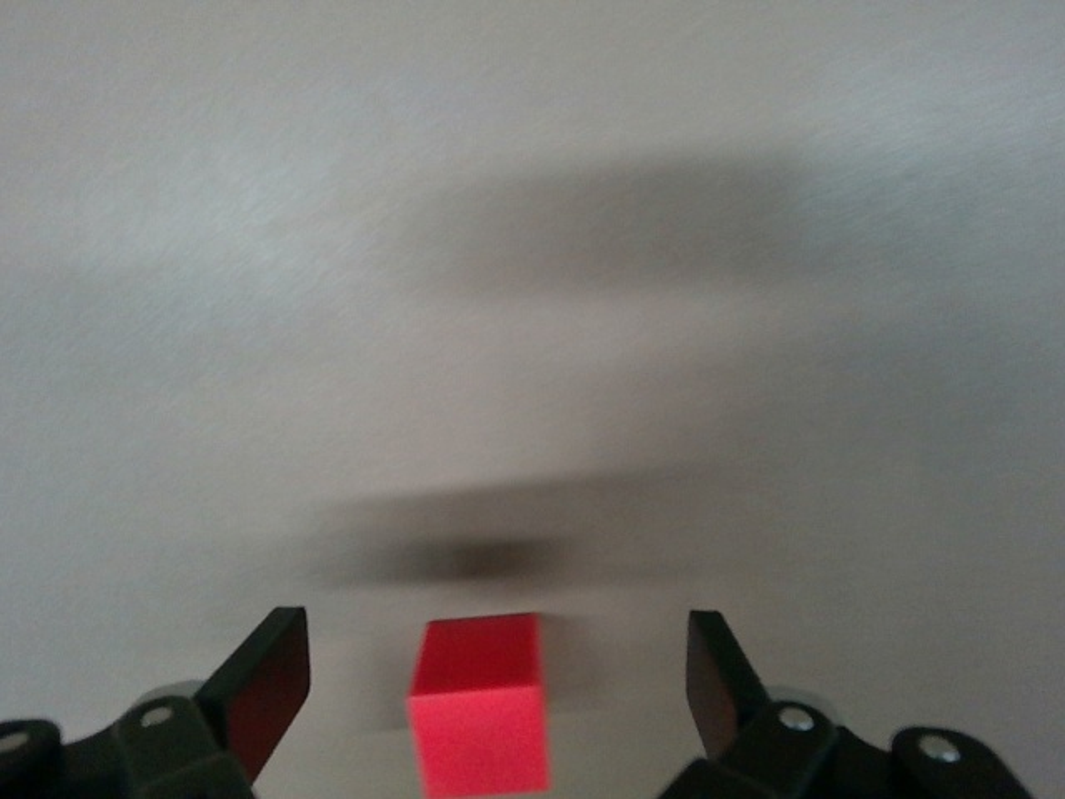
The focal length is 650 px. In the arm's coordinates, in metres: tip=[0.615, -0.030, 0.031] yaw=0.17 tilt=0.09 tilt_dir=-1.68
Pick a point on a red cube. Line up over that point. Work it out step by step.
Red cube: pixel (481, 704)
Spot straight below the gripper: (506, 589)
Error right in the image: about -0.005 m
Error up in the image: about -0.014 m
Image right, in the arm's axes = (cos(yaw), sin(yaw)) = (cos(0.17), sin(0.17)) = (0.986, 0.169)
Image up, in the arm's axes = (-sin(yaw), cos(yaw)) = (-0.169, 0.986)
Move = error right * image right + error up * image up = -0.005 * (0.986, 0.169) + (-0.014) * (-0.169, 0.986) = (-0.003, -0.015) m
Target = tip + move = (0.615, -0.030) + (-0.003, -0.015) = (0.612, -0.045) m
Length of the move = sqrt((-0.003)^2 + (-0.015)^2) = 0.015 m
Lined up already (within 0.02 m)? 0.015 < 0.02, so yes
